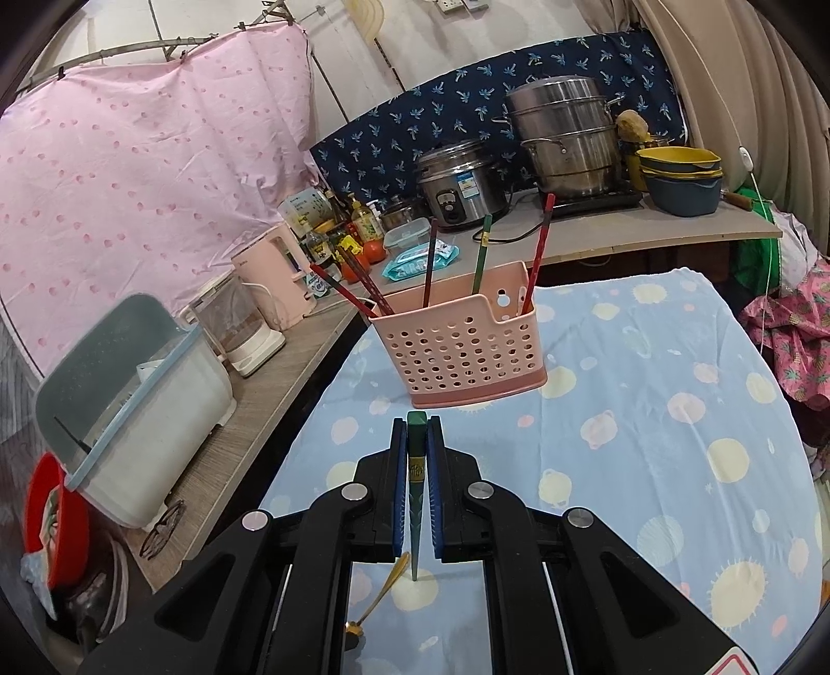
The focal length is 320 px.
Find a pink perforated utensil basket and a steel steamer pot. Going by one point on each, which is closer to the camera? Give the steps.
Pink perforated utensil basket: pixel (462, 350), depth ~ 36.2 cm
Steel steamer pot: pixel (563, 122), depth ~ 55.9 cm
Comparison: 36.2 < 55.9
Closer: pink perforated utensil basket
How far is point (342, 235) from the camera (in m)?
1.072
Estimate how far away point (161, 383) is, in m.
0.393
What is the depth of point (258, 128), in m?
0.856
